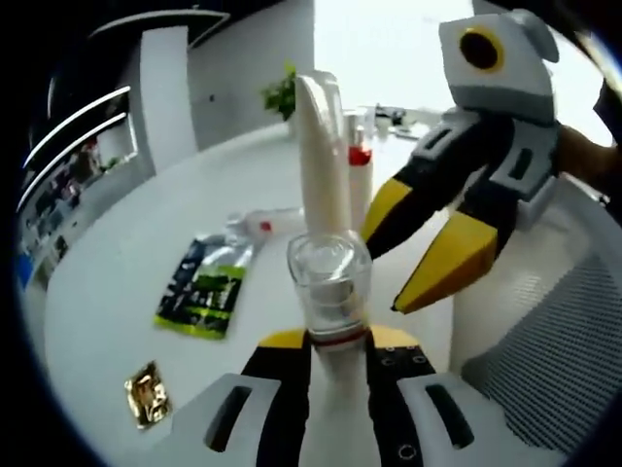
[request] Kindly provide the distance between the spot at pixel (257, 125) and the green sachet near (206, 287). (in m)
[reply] 2.708 metres
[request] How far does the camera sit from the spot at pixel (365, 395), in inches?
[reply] 4.8 inches
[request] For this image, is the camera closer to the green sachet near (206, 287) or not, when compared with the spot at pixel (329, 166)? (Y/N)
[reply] N
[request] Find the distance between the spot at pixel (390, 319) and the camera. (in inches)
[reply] 6.9 inches
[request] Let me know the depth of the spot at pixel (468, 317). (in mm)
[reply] 172 millimetres
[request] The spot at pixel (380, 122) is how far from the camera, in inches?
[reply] 32.4 inches
